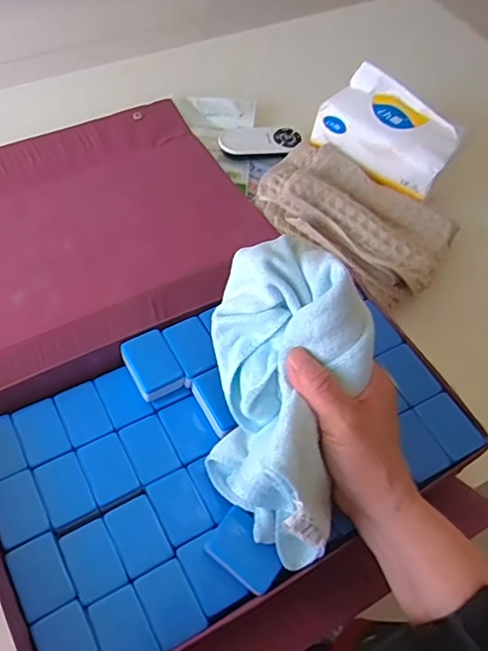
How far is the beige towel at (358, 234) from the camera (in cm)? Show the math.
Edge pixels: (266, 171), (433, 276)
Real size ≈ 23.1 cm
Size in the image = sqrt((433 - 266)^2 + (276 - 171)^2) = 197 px
Focal length ≈ 520 px
Depth = focal length * real size / size in the image = 520 * 23.1 / 197 = 61.0 cm
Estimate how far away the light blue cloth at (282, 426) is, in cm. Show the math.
Edge pixels: (299, 240), (284, 568)
Real size ≈ 22.4 cm
Size in the image = sqrt((299 - 284)^2 + (568 - 240)^2) = 328 px
Depth = focal length * real size / size in the image = 520 * 22.4 / 328 = 35.5 cm
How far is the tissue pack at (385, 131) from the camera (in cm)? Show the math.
Edge pixels: (329, 97), (441, 171)
Real size ≈ 16.4 cm
Size in the image = sqrt((441 - 329)^2 + (171 - 97)^2) = 134 px
Depth = focal length * real size / size in the image = 520 * 16.4 / 134 = 63.6 cm
